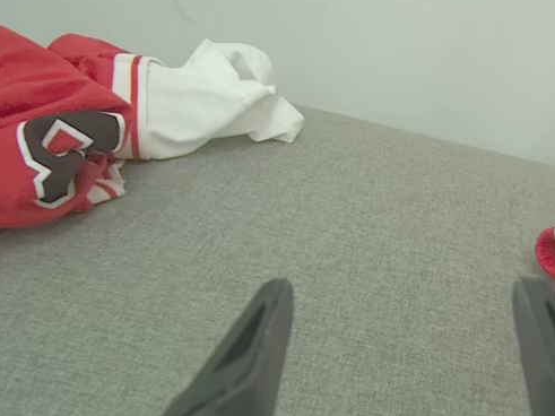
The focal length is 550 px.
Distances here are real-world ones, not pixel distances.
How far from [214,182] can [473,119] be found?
35.5 centimetres

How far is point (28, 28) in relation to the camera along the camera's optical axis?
2.257 feet

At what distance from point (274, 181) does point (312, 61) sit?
311 millimetres

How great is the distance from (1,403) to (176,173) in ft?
0.53

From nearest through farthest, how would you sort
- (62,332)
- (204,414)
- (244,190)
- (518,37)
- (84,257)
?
(204,414), (62,332), (84,257), (244,190), (518,37)

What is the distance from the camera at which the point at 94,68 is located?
34.7cm

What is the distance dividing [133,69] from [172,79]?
0.074 ft

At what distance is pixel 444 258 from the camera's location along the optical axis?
265 millimetres

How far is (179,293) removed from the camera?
24.2 cm

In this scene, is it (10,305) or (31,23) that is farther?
(31,23)

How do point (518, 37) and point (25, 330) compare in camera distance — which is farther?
point (518, 37)

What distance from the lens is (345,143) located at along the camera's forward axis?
0.39m

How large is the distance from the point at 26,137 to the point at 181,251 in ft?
0.25

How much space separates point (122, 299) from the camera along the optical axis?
23.8cm

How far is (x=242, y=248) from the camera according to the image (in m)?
0.27

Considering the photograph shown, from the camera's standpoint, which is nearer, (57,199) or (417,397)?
(417,397)

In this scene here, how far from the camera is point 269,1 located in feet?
1.94

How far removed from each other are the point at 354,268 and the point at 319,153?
12.8 centimetres

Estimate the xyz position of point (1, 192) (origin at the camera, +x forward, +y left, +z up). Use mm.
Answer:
(248, 109, 5)

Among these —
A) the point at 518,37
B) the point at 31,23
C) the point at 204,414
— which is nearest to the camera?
the point at 204,414

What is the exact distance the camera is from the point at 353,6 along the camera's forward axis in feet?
1.85

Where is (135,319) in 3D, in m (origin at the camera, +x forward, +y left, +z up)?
(0.228, 0.056, -0.045)

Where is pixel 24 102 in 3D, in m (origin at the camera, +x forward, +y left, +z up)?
(0.265, 0.106, 0.044)
